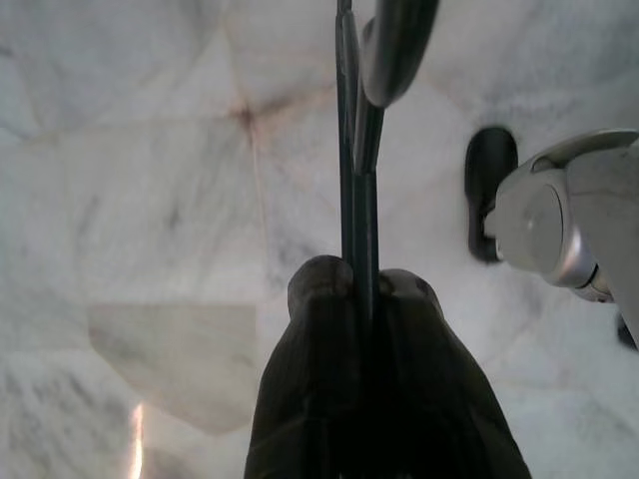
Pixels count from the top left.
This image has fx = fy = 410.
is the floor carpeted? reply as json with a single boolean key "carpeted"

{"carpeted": false}

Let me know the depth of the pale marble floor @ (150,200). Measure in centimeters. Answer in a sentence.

I'd say 70.2 centimeters.

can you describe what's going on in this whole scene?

it's a view looking down at a pale, veined marble floor with a brownish stain near a seam. a dark, rounded two-part shape comes up from the bottom with long dark bars running up from its middle. on the right there's a silvery-grey piece of equipment with a black rounded part next to it.

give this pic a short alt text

dark robot parts above a marble floor

